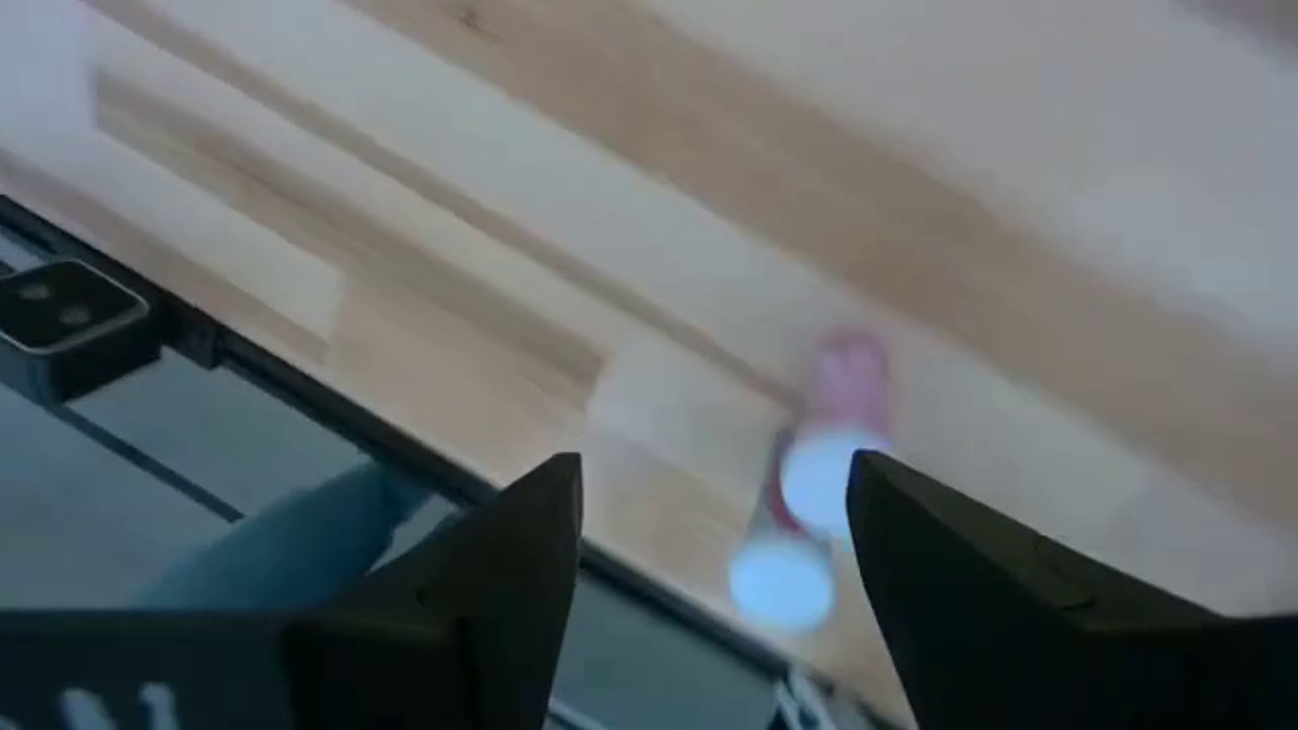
how wide is the wide white cap at (781, 570), more than 1 centimetre? Answer: yes
Depth estimate for the wide white cap at (781, 570), please. (in centimeters) Roughly is fine. Don't use digits. Answer: sixteen centimetres
